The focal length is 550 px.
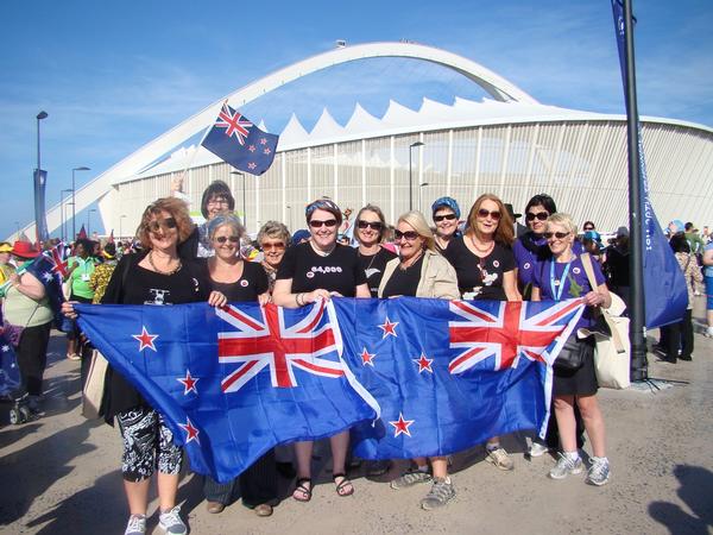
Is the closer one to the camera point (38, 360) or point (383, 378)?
point (383, 378)

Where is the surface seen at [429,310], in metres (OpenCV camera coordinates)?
(0.58, 0.34, 4.32)

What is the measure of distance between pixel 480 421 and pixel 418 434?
1.68 ft

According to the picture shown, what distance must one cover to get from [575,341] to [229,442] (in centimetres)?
275

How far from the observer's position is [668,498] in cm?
395

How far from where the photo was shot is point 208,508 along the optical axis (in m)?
3.96

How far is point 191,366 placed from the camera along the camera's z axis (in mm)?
3723

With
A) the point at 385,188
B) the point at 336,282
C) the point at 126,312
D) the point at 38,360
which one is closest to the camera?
the point at 126,312

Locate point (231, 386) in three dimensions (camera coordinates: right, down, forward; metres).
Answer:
(-0.88, 0.84, 3.84)

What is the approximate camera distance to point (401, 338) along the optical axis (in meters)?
4.24

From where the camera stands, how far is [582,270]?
4438 millimetres

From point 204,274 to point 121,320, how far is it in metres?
0.73

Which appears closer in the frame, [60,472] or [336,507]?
[336,507]

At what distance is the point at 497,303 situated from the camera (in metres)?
4.46

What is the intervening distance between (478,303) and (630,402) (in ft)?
10.6

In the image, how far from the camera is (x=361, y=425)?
4195 millimetres

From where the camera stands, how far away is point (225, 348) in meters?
3.88

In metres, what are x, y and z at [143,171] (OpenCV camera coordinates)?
(-29.20, -13.09, 74.75)

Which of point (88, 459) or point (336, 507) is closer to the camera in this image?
point (336, 507)

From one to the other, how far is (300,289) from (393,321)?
0.78m

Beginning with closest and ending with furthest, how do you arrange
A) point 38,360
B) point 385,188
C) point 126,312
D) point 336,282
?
point 126,312
point 336,282
point 38,360
point 385,188

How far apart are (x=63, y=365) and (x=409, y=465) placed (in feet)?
23.5

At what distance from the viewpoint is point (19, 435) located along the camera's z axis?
5719mm
